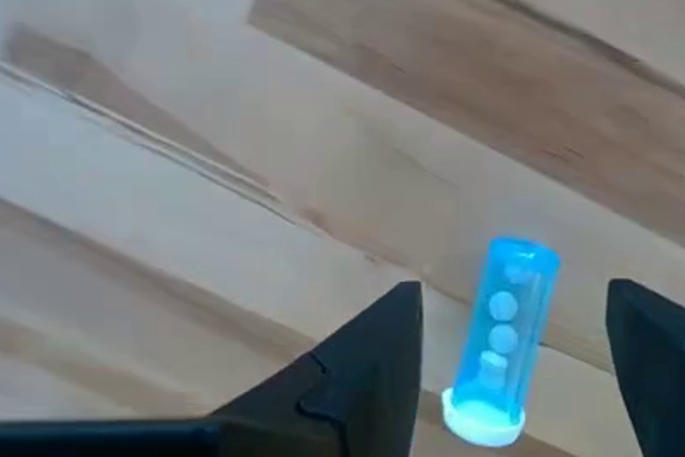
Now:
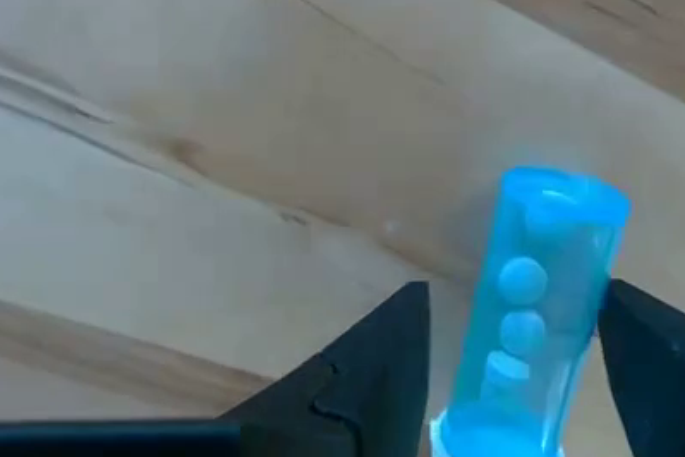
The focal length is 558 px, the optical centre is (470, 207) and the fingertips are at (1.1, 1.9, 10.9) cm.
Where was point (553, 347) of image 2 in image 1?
[520, 348]
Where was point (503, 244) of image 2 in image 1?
[490, 282]
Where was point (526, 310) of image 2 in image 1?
[505, 324]
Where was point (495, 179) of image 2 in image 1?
[487, 244]
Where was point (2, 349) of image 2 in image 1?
[211, 324]
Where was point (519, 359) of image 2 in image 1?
[501, 356]
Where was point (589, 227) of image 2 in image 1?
[540, 275]
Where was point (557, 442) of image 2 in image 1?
[521, 406]
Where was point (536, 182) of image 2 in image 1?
[507, 247]
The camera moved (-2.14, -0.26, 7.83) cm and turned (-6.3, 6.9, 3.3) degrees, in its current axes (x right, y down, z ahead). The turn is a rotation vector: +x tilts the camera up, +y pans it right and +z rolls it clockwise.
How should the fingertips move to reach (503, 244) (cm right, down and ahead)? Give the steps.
In image 1: (490, 282)
Lens distortion: small
Without the rotation = (490, 282) rotated by (6.3, -6.9, -3.3) degrees = (425, 221)
Parallax in x = 425 - 503 = -78 px
Pixels from centre = 425 - 470 = -45 px
Depth = (focal length * move right - pixels from centre * move ahead) / parallax = (558 * (-2.14) - (-45) * 7.83) / (-78) = (-1194.12 - (-352.35)) / (-78) = -841.77 / (-78) = 10.8 cm
Right of the camera = (x - centre x) * depth / focal length = (503 - 470) * 10.8 / 558 = 0.6 cm
Down from the camera = (y - centre y) * depth / focal length = (244 - 207) * 10.8 / 558 = 0.7 cm
From the fingertips = (right, down, depth) - fingertips = (0.6, 0.7, 10.8) - (1.1, 1.9, 10.9) = (-0.5, -1.2, -0.1) cm
If I closed now, would that point be between the fingertips? maybe
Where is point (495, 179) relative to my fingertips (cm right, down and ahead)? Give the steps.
In image 1: (487, 244)
Lens distortion: small
Without the rotation = (487, 244) rotated by (6.3, -6.9, -3.3) degrees = (420, 183)
Parallax in x = 420 - 495 = -75 px
Pixels from centre = 420 - 470 = -50 px
Depth = (focal length * move right - pixels from centre * move ahead) / parallax = (558 * (-2.14) - (-50) * 7.83) / (-75) = (-1194.12 - (-391.5)) / (-75) = -802.62 / (-75) = 10.7 cm
Right of the camera = (x - centre x) * depth / focal length = (495 - 470) * 10.7 / 558 = 0.5 cm
Down from the camera = (y - centre y) * depth / focal length = (179 - 207) * 10.7 / 558 = -0.5 cm
From the fingertips = (right, down, depth) - fingertips = (0.5, -0.5, 10.7) - (1.1, 1.9, 10.9) = (-0.6, -2.4, -0.2) cm
If I closed now, would that point be between the fingertips? no
